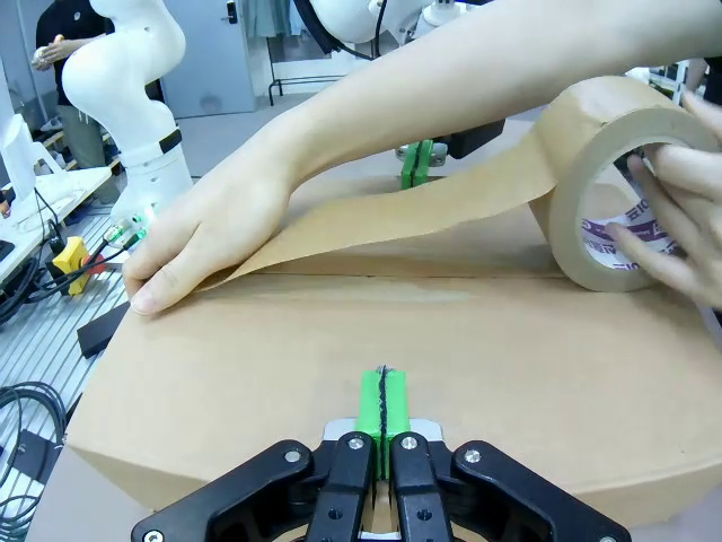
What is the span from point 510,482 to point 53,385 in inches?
25.05

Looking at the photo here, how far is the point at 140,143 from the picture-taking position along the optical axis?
0.565 metres

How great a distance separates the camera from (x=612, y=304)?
0.703 feet

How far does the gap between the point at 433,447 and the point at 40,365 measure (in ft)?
2.201

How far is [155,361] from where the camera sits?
172 millimetres

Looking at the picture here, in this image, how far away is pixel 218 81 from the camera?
3432 millimetres

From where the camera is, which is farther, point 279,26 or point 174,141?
point 279,26

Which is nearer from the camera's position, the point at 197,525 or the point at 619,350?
the point at 197,525

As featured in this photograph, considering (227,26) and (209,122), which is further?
(209,122)

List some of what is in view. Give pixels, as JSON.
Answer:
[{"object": "roll", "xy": [587, 182]}]

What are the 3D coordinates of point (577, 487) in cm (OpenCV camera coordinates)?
(7.6, 7.3, 11.6)

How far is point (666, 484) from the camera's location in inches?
4.89

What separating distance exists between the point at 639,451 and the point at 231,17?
3.975 m

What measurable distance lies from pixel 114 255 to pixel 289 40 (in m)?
3.699

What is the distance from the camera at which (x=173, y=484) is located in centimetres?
14.2

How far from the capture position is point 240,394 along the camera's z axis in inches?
6.15

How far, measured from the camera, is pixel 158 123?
1.871ft

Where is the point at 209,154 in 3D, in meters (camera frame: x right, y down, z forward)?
(-1.167, -0.960, 2.868)
